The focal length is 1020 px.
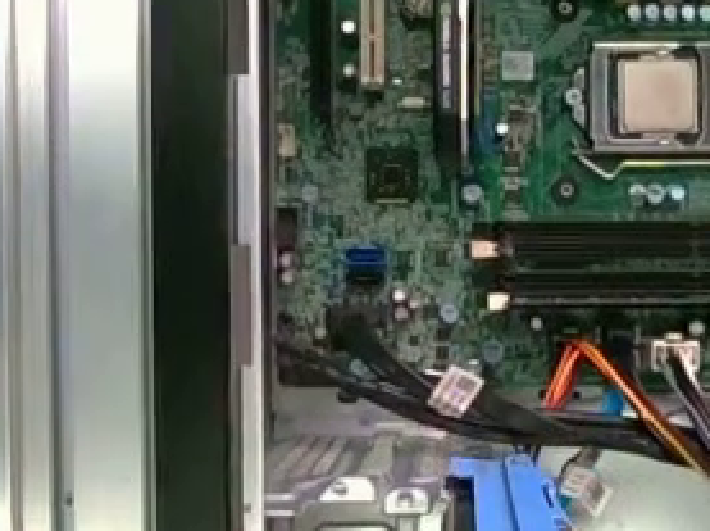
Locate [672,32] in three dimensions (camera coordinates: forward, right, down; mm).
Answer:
(409, 130, -96)

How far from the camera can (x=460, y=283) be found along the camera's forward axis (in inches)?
16.25

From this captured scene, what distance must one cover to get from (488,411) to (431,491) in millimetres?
70

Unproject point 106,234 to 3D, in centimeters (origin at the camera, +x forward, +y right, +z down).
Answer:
(44.5, -10.5, -1.3)

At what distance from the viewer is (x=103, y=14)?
44.9cm

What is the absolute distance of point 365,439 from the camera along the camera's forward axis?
0.397 meters

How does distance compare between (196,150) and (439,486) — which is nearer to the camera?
(196,150)

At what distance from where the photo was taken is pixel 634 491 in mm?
424

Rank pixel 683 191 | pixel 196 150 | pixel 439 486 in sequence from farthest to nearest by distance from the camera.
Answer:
pixel 683 191
pixel 439 486
pixel 196 150

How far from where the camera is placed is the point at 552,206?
1.350 ft

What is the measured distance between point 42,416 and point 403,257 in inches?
6.70

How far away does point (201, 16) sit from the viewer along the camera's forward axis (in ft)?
0.878

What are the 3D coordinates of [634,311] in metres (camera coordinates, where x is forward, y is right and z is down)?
(0.400, 0.113, 0.019)

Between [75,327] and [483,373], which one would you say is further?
[75,327]

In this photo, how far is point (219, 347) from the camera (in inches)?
10.41

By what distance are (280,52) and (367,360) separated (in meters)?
0.140

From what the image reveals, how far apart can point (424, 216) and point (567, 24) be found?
9.8cm

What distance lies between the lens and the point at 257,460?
27.1 cm

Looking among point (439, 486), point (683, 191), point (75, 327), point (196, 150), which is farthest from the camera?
point (75, 327)

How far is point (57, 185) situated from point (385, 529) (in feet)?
0.664

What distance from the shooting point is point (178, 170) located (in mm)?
266

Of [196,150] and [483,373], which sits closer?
[196,150]

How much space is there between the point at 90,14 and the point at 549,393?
252 mm
